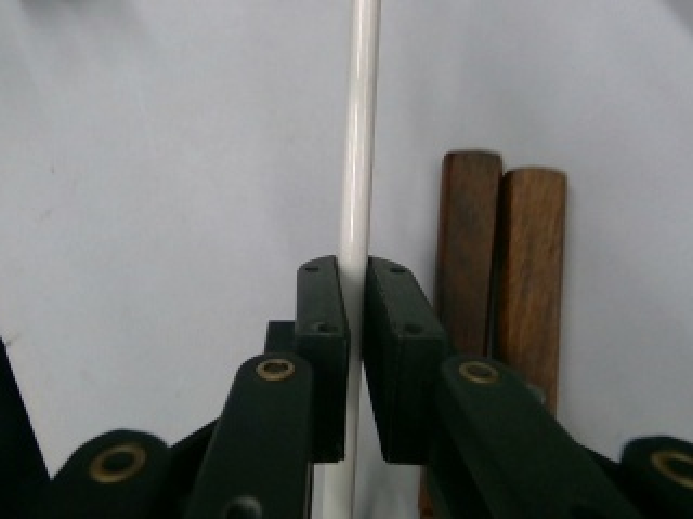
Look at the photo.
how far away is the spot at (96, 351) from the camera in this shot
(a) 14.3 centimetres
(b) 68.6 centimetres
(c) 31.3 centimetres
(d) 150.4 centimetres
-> a
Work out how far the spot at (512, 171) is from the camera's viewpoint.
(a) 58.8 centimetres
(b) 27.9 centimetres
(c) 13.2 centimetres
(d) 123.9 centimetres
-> c
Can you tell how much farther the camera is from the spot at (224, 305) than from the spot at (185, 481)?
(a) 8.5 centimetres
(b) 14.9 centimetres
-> a
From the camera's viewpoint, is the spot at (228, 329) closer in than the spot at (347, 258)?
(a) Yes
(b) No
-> b
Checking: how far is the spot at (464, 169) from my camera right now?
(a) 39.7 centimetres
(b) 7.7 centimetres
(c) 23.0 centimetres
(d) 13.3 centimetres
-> d
